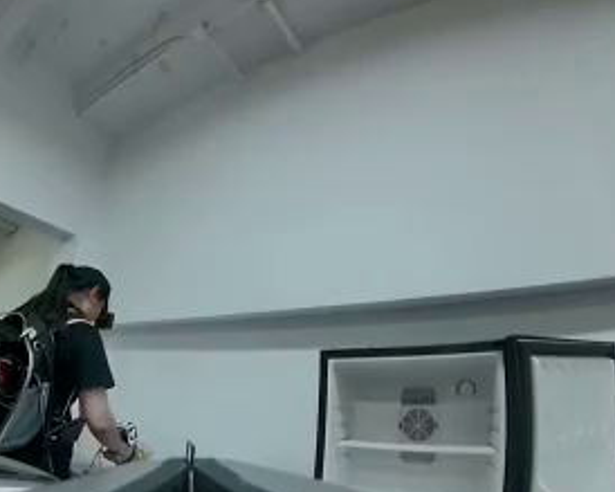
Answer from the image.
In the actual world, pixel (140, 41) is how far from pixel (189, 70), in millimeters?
~440 millimeters
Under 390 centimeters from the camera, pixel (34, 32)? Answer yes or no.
Yes
